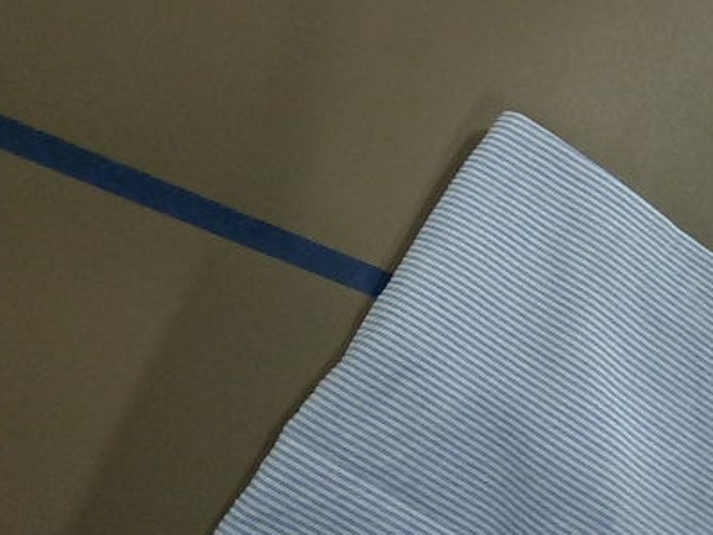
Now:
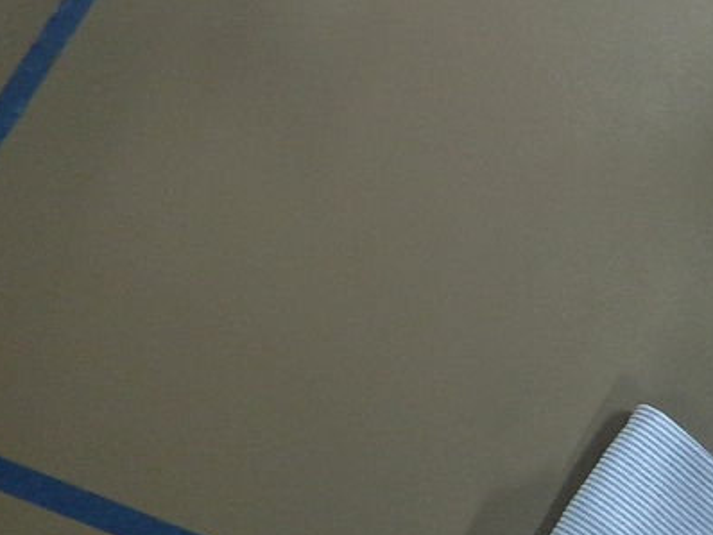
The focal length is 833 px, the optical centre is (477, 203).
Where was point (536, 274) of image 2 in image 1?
out of view
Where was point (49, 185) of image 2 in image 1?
out of view
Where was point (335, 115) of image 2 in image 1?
out of view
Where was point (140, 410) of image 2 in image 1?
out of view
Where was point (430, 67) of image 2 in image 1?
out of view
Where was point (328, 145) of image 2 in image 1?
out of view
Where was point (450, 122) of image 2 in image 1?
out of view
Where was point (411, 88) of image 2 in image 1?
out of view
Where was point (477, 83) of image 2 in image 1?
out of view
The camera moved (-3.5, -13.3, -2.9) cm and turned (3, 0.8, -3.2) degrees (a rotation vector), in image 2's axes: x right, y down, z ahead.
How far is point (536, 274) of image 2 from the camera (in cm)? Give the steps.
Same point in image 1: out of view, so can't triangulate
Depth by eye ≈ 36.1 cm
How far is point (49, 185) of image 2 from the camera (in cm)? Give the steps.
Same point in image 1: out of view, so can't triangulate
Depth by eye ≈ 30.6 cm
